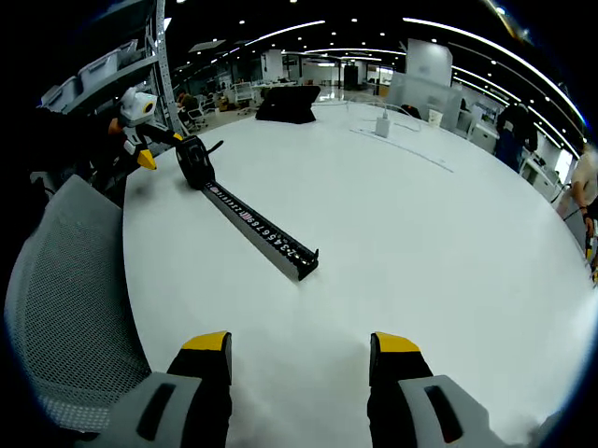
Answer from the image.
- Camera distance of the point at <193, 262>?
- ~19.2 cm.
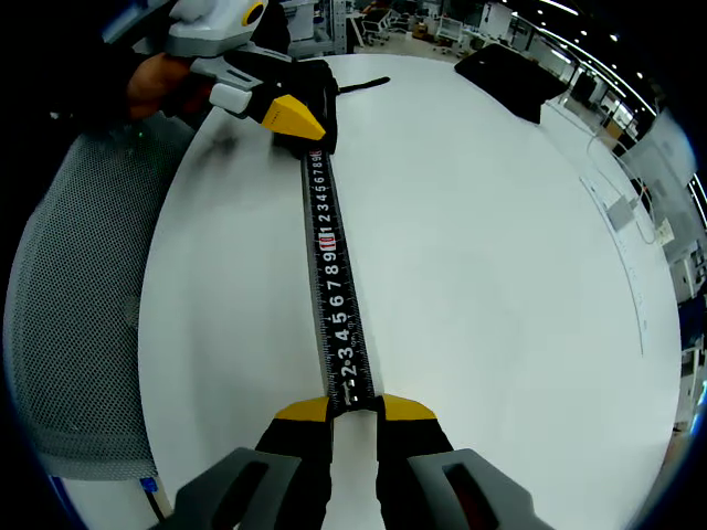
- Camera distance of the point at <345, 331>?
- ~11.7 cm.
